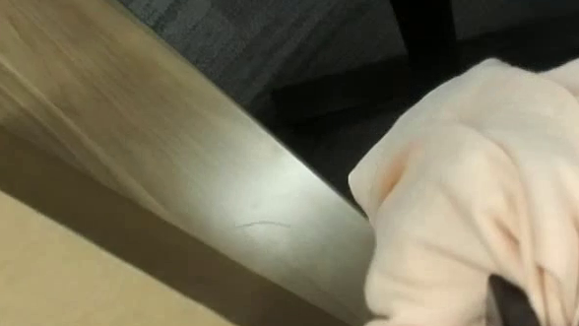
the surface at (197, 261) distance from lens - 479 mm
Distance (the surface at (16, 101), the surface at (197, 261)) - 307 mm
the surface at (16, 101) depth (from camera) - 699 mm
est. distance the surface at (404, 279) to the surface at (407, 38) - 970 mm
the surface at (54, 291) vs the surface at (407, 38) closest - the surface at (54, 291)
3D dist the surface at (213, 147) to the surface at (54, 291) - 297 mm
